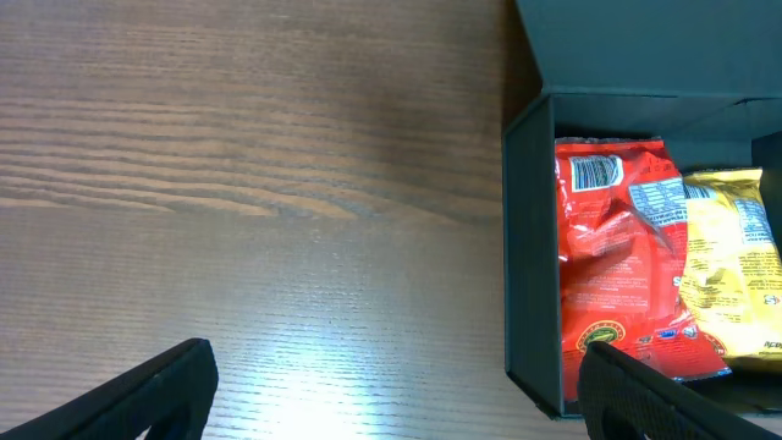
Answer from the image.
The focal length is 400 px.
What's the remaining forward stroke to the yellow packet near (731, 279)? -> 5.5 inches
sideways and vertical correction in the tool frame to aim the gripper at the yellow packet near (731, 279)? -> Right: 8.6 inches, down: 2.8 inches
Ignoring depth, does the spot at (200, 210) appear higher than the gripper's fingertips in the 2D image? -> Yes
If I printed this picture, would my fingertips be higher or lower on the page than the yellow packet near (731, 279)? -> Lower
